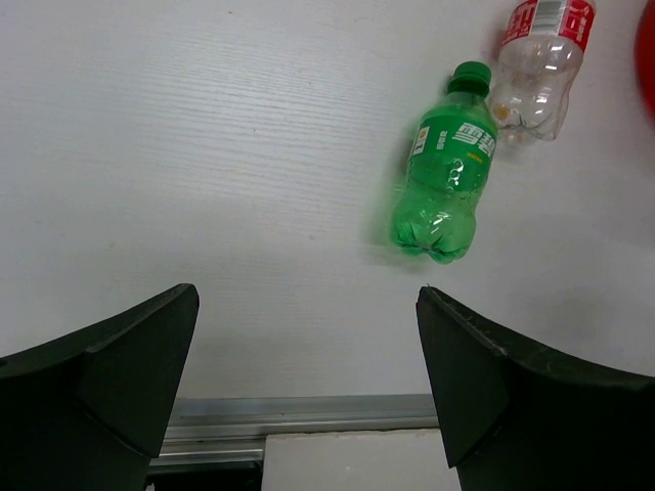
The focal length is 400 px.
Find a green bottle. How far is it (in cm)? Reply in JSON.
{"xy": [448, 164], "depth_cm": 28.2}
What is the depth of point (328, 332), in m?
0.331
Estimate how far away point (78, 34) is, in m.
0.270
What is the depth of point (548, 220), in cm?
37.1
